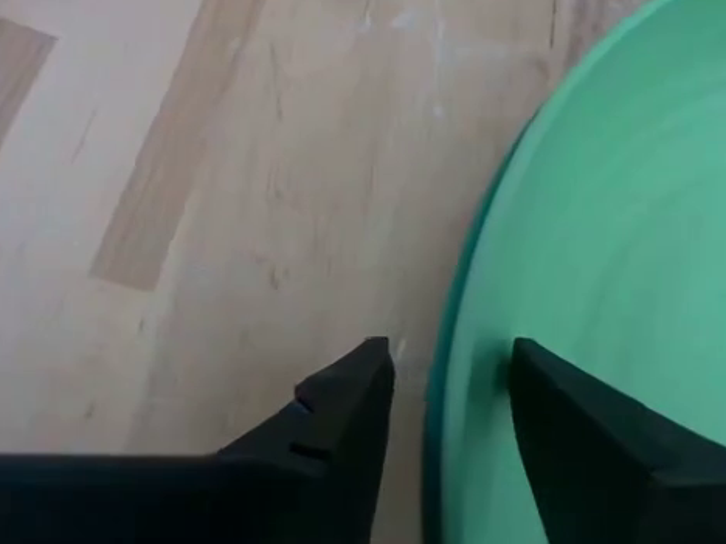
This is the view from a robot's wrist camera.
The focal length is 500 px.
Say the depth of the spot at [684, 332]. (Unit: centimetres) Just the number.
12.7
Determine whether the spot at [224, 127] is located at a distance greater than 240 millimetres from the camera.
no
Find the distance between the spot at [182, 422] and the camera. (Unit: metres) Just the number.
0.119
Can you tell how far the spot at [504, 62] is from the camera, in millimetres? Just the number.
155
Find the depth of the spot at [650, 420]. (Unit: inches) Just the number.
2.6
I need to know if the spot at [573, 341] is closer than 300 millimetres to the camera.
yes
